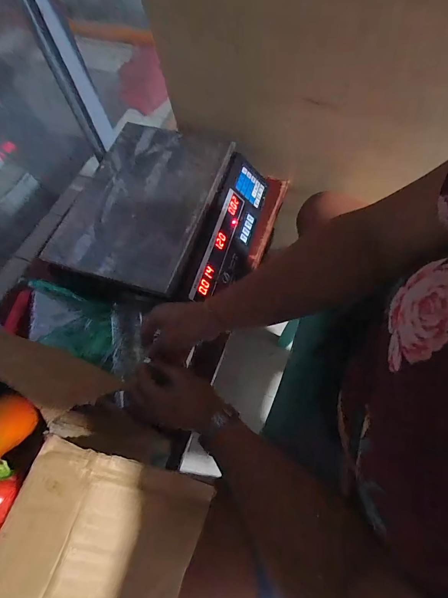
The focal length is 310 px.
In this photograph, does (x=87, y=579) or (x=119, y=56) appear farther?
(x=119, y=56)

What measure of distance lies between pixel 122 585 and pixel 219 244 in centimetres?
45.0

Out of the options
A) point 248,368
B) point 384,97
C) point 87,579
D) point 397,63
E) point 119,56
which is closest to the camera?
point 87,579

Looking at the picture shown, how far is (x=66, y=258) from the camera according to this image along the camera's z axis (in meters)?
0.494

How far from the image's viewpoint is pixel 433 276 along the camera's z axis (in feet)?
0.683

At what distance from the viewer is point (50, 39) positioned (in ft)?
1.824

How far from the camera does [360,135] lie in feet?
1.788

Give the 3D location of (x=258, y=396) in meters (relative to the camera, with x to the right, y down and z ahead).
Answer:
(0.105, 0.295, 0.926)

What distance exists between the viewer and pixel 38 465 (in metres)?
0.186

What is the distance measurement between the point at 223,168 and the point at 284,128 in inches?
5.38

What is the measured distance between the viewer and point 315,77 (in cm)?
47.1

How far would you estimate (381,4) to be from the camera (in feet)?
1.157

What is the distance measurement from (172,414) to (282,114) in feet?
1.730

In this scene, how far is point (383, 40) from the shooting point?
398 mm

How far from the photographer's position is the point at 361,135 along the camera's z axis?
1.788 ft

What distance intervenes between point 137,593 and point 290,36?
0.605 metres

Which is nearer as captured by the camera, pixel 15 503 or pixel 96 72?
pixel 15 503

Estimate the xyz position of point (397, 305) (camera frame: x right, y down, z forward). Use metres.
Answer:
(0.134, 0.005, 0.237)

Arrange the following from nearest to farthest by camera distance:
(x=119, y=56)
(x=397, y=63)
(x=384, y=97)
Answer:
(x=397, y=63), (x=384, y=97), (x=119, y=56)

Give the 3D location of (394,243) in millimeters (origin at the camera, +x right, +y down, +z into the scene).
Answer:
(166, -54, 298)

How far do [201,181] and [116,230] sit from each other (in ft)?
0.570

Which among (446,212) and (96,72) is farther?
(96,72)
